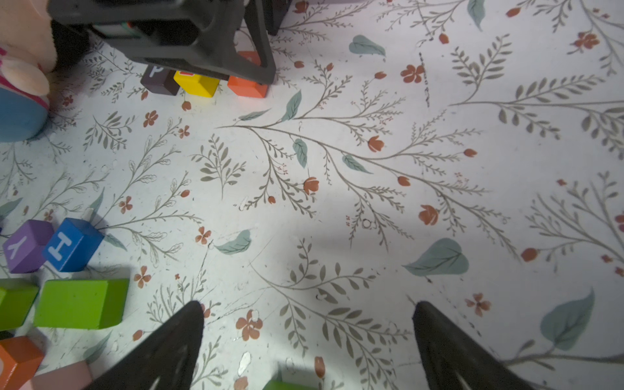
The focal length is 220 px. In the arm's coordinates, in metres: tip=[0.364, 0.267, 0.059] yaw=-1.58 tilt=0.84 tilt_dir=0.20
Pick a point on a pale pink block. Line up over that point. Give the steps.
Pale pink block: pixel (72, 377)
Where the gripper would land: (325, 306)
Offset right in the picture ≈ -0.167 m
Offset up in the picture ≈ -0.044 m
Picture right, in the arm's axes = (cos(yaw), sin(yaw)) = (cos(-1.58), sin(-1.58)) = (-0.009, -1.000)
Picture up, in the arm's axes = (-sin(yaw), cos(yaw)) = (1.000, -0.009)
Move = offset right × picture right + offset up × picture up = -0.167 × (-0.009, -1.000) + (-0.044) × (1.000, -0.009) = (-0.042, 0.167) m
New position = tip + move = (0.364, 0.267) + (-0.042, 0.167) = (0.322, 0.434) m
Distance to move = √((-0.042)² + 0.167²) = 0.172 m
Lined up before moving (within 0.02 m)? 0.172 ≥ 0.02, so no
